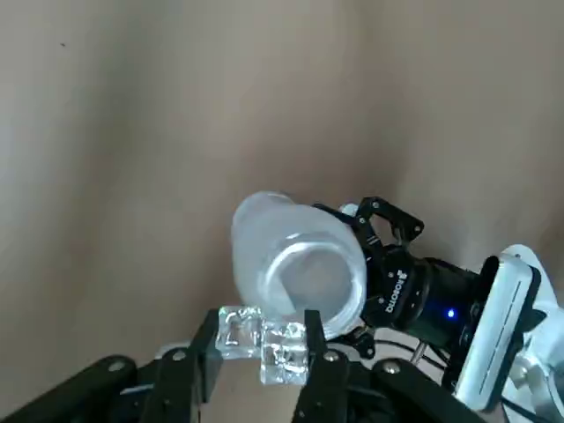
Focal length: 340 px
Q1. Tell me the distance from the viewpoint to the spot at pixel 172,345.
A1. Roughly 41.9 centimeters

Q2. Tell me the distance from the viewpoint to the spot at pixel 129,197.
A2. Roughly 39.2 centimeters

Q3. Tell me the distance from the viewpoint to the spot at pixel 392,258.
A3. Roughly 33.8 centimeters

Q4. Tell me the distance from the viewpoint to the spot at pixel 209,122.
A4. Roughly 39.7 centimeters

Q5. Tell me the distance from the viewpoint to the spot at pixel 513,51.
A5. Roughly 44.9 centimeters

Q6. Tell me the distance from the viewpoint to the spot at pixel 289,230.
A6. Roughly 18.8 centimeters

